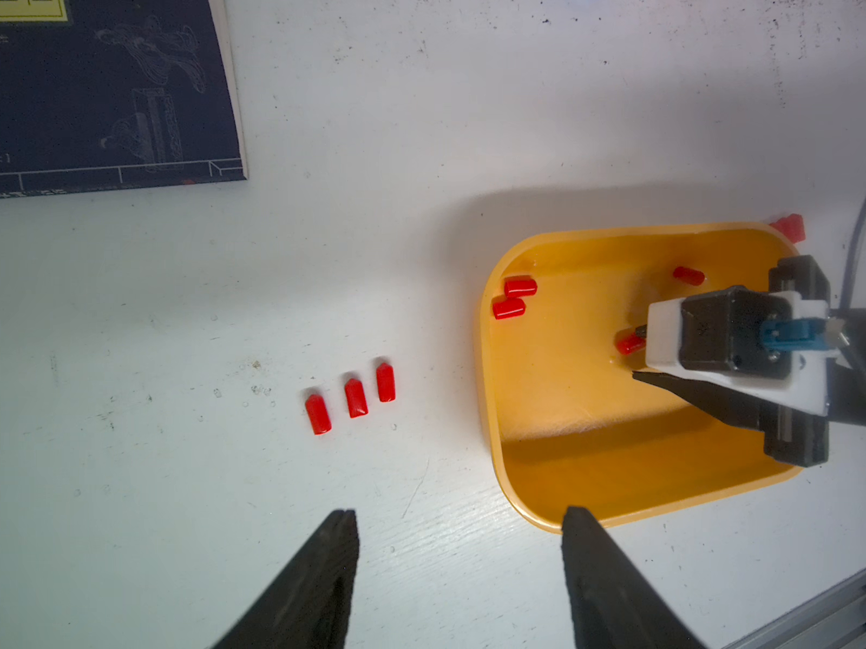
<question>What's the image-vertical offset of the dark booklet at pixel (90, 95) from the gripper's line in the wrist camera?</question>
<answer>up: 10.2 cm</answer>
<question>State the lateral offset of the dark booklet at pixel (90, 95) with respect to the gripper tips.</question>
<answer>left: 21.8 cm</answer>
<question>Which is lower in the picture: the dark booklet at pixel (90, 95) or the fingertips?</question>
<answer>the fingertips</answer>
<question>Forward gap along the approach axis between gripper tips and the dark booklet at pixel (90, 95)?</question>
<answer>~18.3 cm</answer>
